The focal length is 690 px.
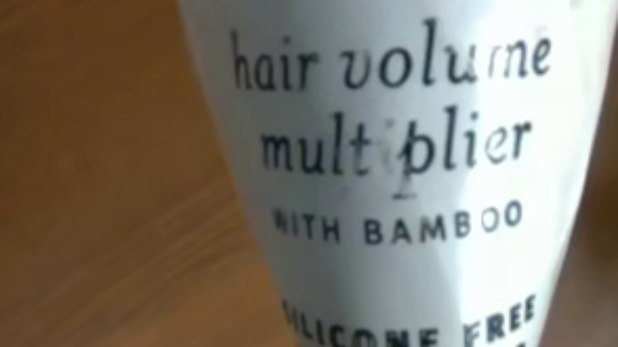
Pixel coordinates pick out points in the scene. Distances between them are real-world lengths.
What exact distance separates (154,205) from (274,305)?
0.295 feet

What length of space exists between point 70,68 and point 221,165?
98mm

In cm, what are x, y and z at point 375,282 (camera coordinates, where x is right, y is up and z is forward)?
(0.6, -1.0, 6.2)

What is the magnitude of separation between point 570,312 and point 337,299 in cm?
40.1

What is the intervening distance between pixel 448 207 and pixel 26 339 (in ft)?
1.320

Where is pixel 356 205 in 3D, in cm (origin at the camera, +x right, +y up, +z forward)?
(0.4, -0.3, 6.1)

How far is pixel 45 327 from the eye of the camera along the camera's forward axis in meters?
0.416

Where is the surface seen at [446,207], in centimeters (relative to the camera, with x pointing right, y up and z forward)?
(1.2, -0.3, 6.0)

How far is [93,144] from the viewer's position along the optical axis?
0.410 meters

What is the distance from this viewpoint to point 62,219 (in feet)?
1.352

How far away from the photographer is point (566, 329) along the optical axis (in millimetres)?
422

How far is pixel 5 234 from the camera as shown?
1.353 ft

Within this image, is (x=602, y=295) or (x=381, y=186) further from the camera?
(x=602, y=295)

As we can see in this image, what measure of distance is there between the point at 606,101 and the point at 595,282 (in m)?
0.118

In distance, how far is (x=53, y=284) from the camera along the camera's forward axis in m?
0.415

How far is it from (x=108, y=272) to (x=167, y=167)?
0.220 feet

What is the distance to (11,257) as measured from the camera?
1.355ft

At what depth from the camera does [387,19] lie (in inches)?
2.20

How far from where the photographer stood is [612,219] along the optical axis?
1.372 ft

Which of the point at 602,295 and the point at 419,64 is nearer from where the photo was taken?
the point at 419,64
